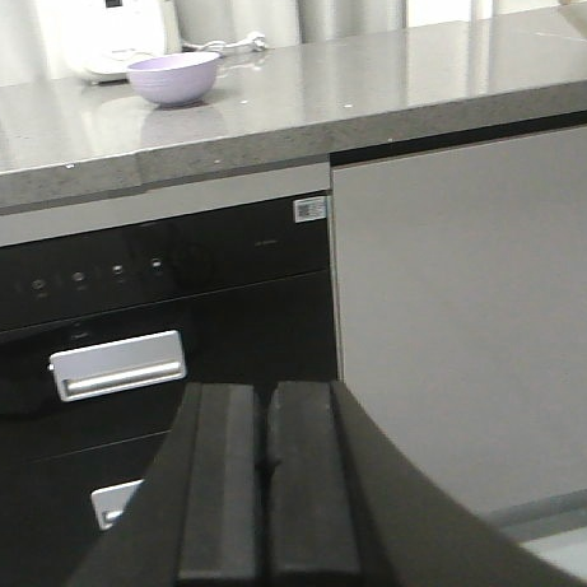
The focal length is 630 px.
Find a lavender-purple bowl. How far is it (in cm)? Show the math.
Position in the image: (169, 80)
Edges: (132, 84), (216, 75)
Apparent size = √((216 − 132)² + (84 − 75)²) = 84 px
True size ≈ 11.5 cm
Depth = focal length × true size ÷ apparent size = 630 × 11.5 ÷ 84 = 86.2 cm
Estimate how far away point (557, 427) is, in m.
1.03
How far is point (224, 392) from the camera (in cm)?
10.4
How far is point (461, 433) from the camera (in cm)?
99.3
